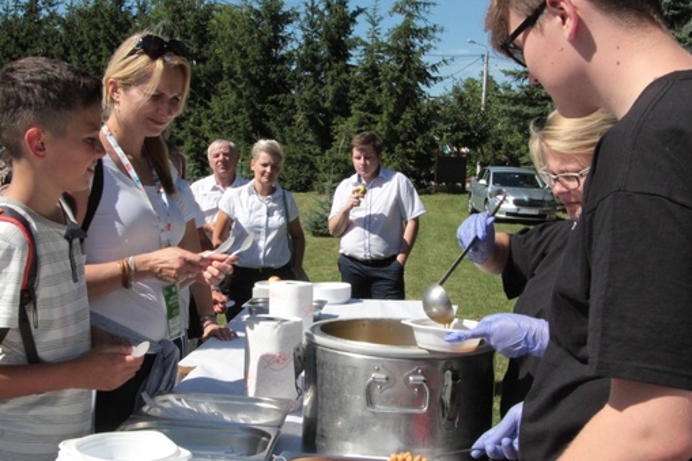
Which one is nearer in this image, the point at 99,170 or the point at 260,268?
the point at 99,170

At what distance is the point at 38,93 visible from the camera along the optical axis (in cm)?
162

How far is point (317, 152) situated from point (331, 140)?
2.42 ft

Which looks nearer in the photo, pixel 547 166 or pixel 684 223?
pixel 684 223

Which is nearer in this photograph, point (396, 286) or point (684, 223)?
point (684, 223)

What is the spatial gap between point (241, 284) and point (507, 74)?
1501 centimetres

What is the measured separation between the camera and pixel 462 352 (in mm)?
1565

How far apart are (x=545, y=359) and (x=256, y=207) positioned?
3985mm

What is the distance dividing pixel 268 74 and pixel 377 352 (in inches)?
840

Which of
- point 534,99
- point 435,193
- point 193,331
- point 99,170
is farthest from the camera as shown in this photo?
point 435,193

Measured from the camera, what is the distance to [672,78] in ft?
2.95

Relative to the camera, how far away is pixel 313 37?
2146cm

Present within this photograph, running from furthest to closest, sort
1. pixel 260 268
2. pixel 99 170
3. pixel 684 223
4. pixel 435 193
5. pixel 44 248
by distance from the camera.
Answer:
pixel 435 193 → pixel 260 268 → pixel 99 170 → pixel 44 248 → pixel 684 223

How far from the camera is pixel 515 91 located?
17790mm

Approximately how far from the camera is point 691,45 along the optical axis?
1224 centimetres

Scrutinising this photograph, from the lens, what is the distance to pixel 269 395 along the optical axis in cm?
202

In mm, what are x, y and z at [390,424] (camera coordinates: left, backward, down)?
(-93, -1543, 405)

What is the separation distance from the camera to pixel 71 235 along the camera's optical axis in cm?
166

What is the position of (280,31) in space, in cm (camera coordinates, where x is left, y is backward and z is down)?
(196, -2214, -595)

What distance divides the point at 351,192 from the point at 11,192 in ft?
13.0

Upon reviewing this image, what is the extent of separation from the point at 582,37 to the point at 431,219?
1634 cm

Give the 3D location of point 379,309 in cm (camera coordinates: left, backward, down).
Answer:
(-18, -384, 41)

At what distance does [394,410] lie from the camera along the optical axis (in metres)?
1.53
